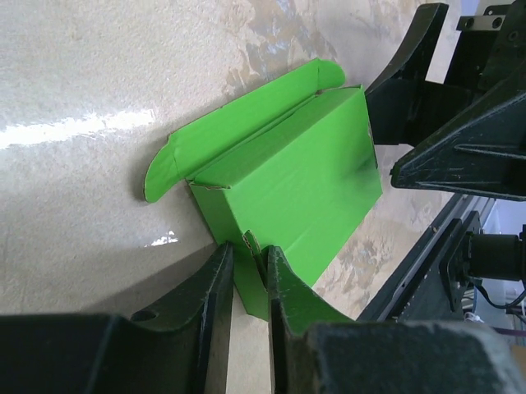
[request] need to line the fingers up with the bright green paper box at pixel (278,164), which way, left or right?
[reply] right
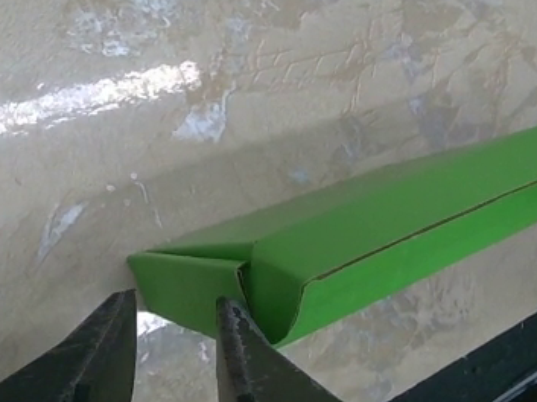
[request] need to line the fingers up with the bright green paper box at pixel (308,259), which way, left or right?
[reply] right
